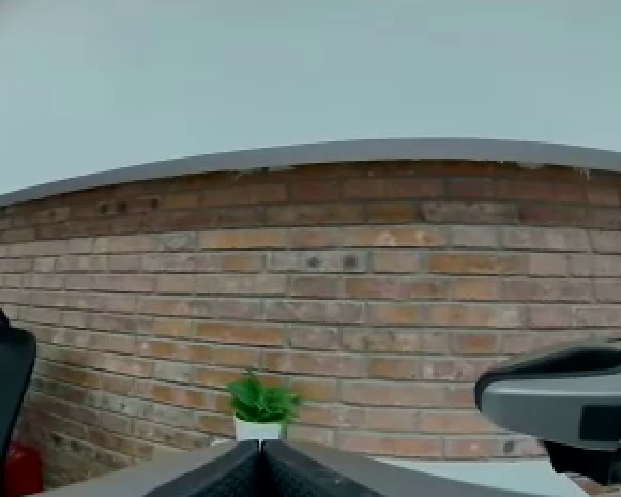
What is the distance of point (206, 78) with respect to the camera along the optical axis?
0.748m

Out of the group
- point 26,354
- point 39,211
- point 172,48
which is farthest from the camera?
point 39,211

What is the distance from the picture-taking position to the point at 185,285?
2.647 feet

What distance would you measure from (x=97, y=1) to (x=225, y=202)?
3.266ft

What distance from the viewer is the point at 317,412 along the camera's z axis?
0.709 metres

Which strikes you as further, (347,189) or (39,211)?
(39,211)

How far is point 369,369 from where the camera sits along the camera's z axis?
71.5cm

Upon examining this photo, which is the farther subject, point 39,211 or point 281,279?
point 39,211

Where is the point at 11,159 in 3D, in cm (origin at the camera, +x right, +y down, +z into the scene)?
(-102.0, -34.7, 83.8)

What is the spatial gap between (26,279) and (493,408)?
4.416 feet

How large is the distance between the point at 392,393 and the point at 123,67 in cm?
115.0

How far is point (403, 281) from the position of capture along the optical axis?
0.746 metres

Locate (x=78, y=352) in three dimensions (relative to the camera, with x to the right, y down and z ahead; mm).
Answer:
(-724, 318, 819)

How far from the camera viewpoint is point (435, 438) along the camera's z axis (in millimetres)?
667

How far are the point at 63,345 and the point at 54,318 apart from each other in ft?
0.336

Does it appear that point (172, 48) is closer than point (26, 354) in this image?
No

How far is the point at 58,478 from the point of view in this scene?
0.759m

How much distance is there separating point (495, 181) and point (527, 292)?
0.896ft

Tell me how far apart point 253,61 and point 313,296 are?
0.590 m

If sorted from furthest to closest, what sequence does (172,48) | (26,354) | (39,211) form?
1. (39,211)
2. (172,48)
3. (26,354)

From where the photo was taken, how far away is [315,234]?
790mm

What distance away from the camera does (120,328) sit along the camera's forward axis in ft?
2.659

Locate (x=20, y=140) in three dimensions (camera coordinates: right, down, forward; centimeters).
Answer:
(-98.7, -41.4, 84.5)
